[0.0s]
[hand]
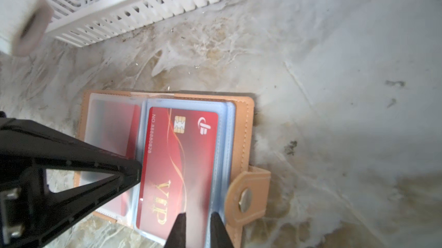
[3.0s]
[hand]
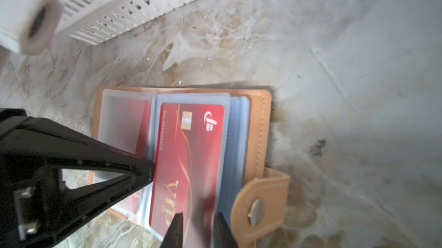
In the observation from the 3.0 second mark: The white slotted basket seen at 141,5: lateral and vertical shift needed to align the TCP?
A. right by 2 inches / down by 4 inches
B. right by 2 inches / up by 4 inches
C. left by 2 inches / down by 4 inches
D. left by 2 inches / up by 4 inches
D
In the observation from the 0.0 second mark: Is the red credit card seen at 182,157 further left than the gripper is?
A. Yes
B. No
A
